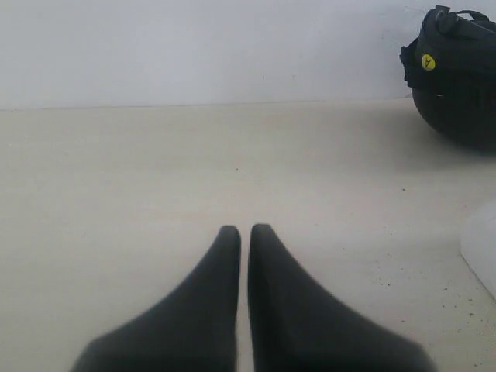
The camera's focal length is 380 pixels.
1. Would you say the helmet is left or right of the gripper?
right
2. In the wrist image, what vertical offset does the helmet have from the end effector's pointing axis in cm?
up by 3.1
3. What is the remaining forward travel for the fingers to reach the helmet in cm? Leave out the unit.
35.9
